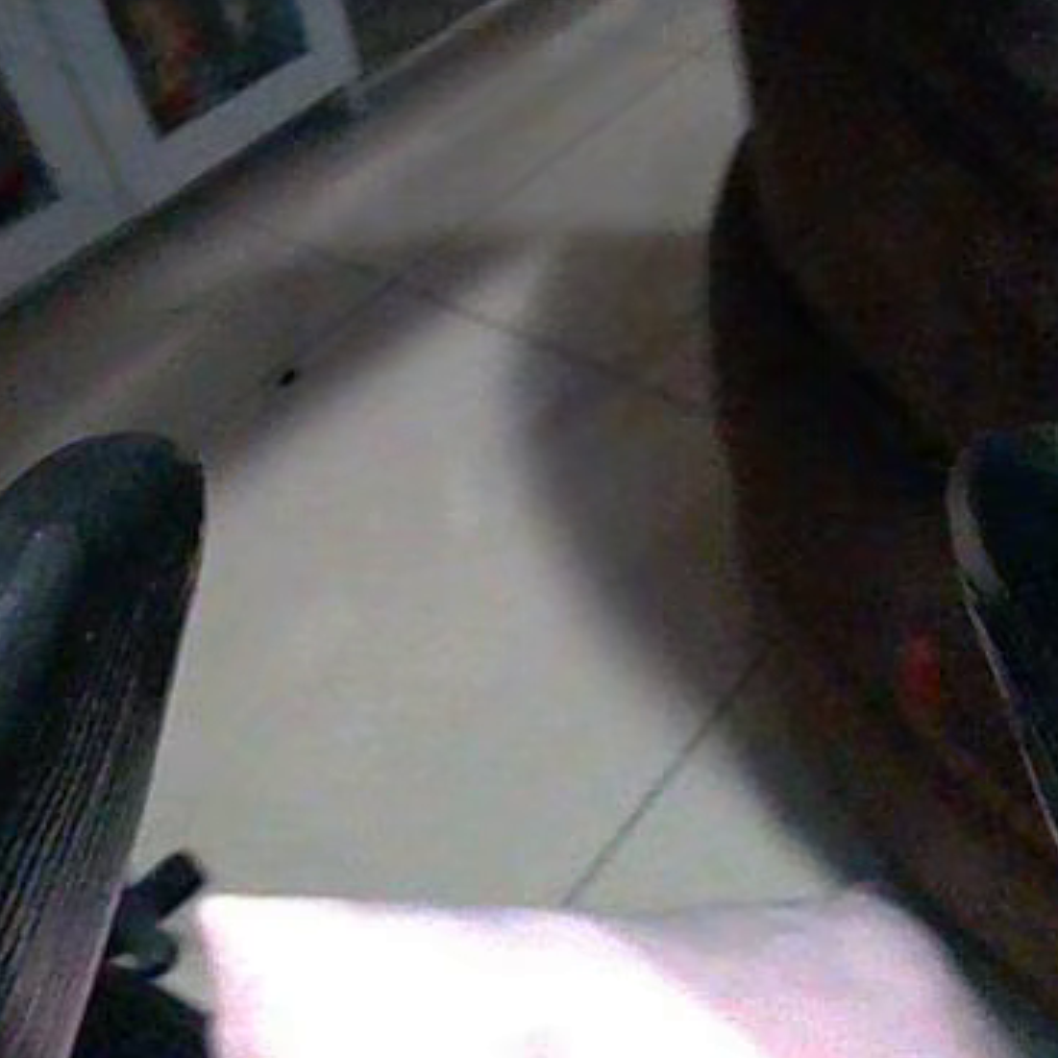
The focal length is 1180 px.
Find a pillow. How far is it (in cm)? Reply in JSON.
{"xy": [321, 981], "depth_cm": 48.6}
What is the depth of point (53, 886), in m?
0.068
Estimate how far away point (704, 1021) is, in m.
0.481
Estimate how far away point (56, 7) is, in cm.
116.3
